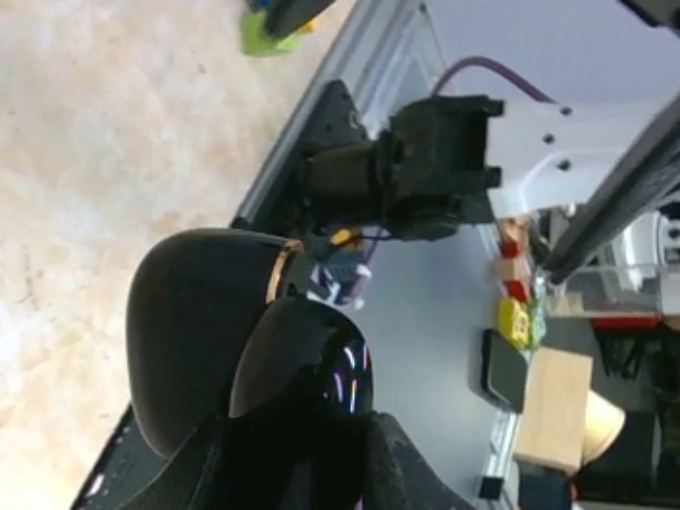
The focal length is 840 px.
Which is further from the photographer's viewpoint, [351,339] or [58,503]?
[58,503]

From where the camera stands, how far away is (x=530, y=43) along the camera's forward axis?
851mm

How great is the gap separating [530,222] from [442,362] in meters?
0.345

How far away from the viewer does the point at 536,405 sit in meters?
2.821

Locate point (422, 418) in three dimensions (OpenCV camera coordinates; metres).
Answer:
(0.079, 0.159, 0.800)

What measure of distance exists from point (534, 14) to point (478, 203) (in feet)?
1.186

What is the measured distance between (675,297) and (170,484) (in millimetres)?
1069

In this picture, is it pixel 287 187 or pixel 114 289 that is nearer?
pixel 114 289

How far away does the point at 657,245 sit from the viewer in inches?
58.98

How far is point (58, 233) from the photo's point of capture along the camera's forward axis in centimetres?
41.7

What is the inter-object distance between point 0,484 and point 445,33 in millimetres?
655

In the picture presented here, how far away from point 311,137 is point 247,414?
51.5 cm

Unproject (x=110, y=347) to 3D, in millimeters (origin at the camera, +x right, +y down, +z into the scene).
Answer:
(-125, 51, 445)

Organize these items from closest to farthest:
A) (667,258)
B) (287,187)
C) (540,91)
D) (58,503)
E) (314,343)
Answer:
(314,343)
(58,503)
(287,187)
(540,91)
(667,258)

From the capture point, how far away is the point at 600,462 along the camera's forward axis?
4.212 meters

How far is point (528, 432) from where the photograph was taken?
2.798 metres

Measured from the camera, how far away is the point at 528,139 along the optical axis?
1.726ft

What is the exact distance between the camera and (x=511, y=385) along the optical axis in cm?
100.7

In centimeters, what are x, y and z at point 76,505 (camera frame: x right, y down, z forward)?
(-13.7, 12.9, 41.4)

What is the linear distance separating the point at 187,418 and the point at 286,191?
454 mm

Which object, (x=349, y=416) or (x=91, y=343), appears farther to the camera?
(x=91, y=343)

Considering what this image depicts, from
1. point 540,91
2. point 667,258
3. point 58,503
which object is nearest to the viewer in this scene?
point 58,503

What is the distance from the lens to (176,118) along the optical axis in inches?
19.99
